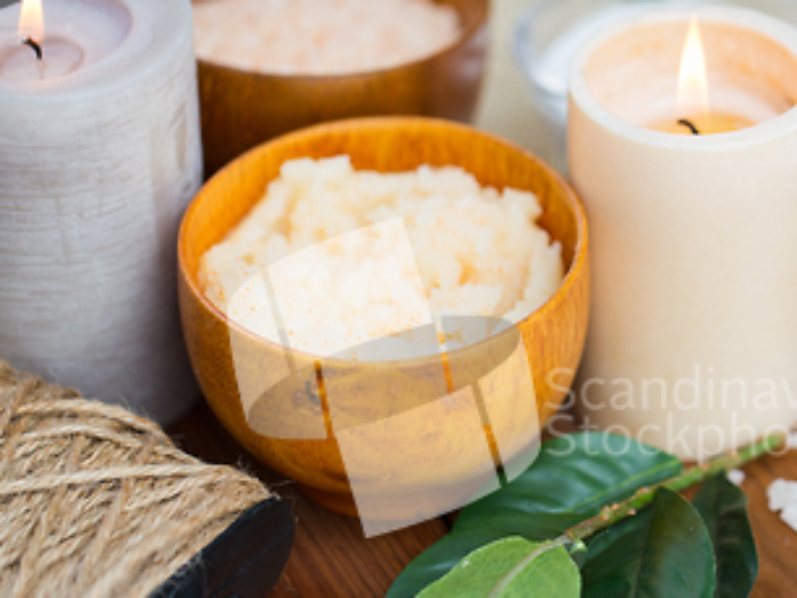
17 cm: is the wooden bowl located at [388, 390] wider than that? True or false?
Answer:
false
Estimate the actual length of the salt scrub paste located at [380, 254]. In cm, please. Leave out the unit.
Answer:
8.8
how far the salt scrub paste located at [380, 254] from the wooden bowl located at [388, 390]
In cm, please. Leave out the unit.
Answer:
4.4
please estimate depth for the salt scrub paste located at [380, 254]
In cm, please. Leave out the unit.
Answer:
45.5
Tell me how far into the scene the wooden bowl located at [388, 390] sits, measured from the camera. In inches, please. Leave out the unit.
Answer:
16.7
